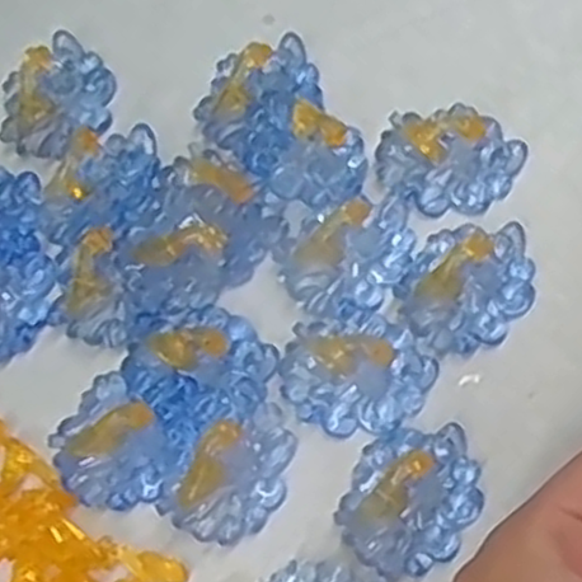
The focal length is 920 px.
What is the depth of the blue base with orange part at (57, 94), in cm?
25.6
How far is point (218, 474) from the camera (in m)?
0.22
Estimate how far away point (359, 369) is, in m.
0.22
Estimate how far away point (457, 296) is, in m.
0.23
